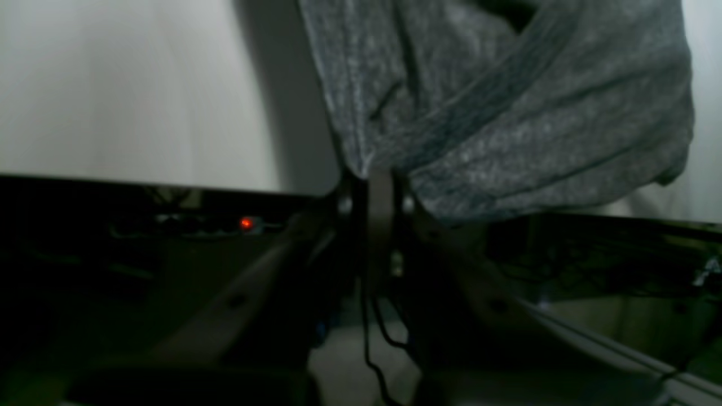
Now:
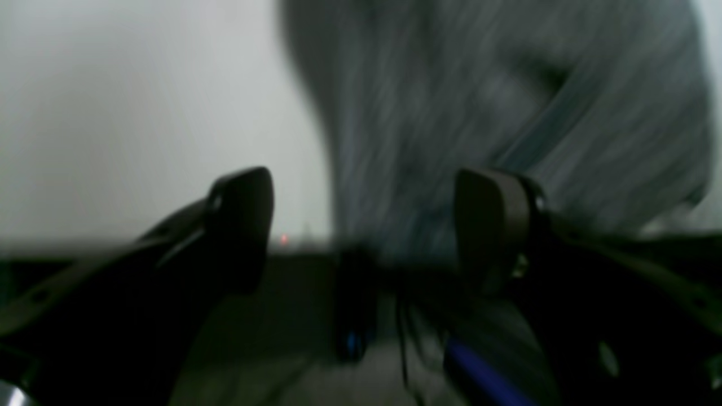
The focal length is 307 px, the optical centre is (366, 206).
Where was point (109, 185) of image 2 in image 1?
out of view
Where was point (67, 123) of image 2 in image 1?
out of view
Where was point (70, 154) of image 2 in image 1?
out of view
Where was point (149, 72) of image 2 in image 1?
out of view
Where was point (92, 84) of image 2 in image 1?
out of view
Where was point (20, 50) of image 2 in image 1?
out of view
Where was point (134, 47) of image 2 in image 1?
out of view
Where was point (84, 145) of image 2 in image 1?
out of view
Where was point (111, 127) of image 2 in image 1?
out of view
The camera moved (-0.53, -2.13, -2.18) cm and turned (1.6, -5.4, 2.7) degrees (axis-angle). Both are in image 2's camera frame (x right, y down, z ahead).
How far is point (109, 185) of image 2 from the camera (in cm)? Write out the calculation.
In image 1: out of view, so can't triangulate
Depth ≈ 12.4 cm
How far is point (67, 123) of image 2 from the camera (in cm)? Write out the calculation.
In image 1: out of view, so can't triangulate
Depth ≈ 11.8 cm
